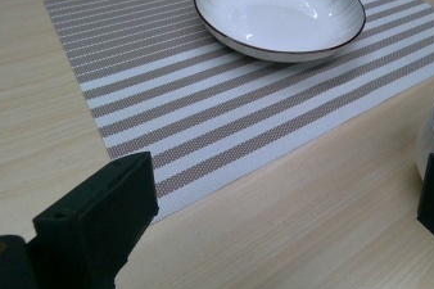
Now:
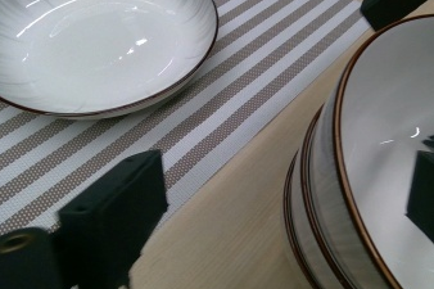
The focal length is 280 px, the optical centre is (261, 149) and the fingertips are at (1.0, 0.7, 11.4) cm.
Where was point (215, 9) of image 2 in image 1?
[362, 8]
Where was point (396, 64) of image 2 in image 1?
out of view
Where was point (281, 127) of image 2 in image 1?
[403, 102]
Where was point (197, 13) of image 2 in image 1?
[343, 11]
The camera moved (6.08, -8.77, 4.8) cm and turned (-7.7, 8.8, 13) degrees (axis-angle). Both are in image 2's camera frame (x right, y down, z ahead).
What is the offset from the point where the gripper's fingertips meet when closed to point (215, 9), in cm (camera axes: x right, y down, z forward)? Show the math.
In image 1: (362, 8)
Lens distortion: small
With the camera's turn undone = (362, 8) rotated by (7.7, -8.8, -13) degrees = (283, -52)
Parallax in x = 283 - 215 = 68 px
Pixels from centre = 283 - 261 = 22 px
Depth = (focal length · move right - pixels from centre · move ahead) / parallax = (280 · 6.08 - 22 · 4.8) / 68 = (1702.4 - 105.6) / 68 = 1596.8 / 68 = 23.5 cm
Right of the camera = (x - centre x) · depth / focal length = (215 - 261) · 23.5 / 280 = -3.9 cm
Down from the camera = (y - centre y) · depth / focal length = (9 - 149) · 23.5 / 280 = -11.8 cm
From the fingertips = (right, down, depth) - fingertips = (-3.9, -11.8, 23.5) - (1.0, 0.7, 11.4) = (-4.9, -12.5, 12.1) cm
Is that point where the fingertips would close? no
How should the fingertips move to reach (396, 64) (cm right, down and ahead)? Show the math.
In image 1: out of view, so can't triangulate
Depth by eye ≈ 11.5 cm
Right of the camera = (x - centre x) · depth / focal length = (396 - 261) · 11.5 / 280 = 5.5 cm
Down from the camera = (y - centre y) · depth / focal length = (64 - 149) · 11.5 / 280 = -3.5 cm
From the fingertips = (right, down, depth) - fingertips = (5.5, -3.5, 11.5) - (1.0, 0.7, 11.4) = (4.5, -4.2, 0.1) cm
Is that point where the fingertips would close? no
